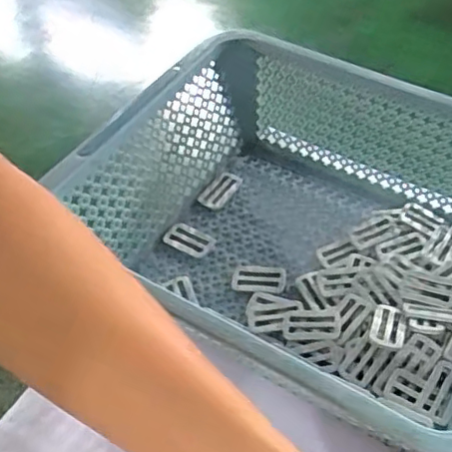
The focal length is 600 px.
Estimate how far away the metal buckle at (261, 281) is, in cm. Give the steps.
Edges: (231, 279), (286, 280)
Physical size ~ 5.1 cm
Size in pixels = sqrt((286 - 231)**2 + (280 - 279)**2) = 55 px
Distance from the camera = focal length * physical size / size in pixels = 600 * 5.1 / 55 = 55.6 cm
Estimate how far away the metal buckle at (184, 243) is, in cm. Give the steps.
Edges: (167, 230), (210, 251)
Physical size ~ 4.7 cm
Size in pixels = sqrt((210 - 167)**2 + (251 - 230)**2) = 48 px
Distance from the camera = focal length * physical size / size in pixels = 600 * 4.7 / 48 = 58.8 cm
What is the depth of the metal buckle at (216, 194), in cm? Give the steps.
Edges: (235, 174), (204, 208)
Physical size ~ 4.7 cm
Size in pixels = sqrt((235 - 204)**2 + (208 - 174)**2) = 46 px
Distance from the camera = focal length * physical size / size in pixels = 600 * 4.7 / 46 = 61.3 cm
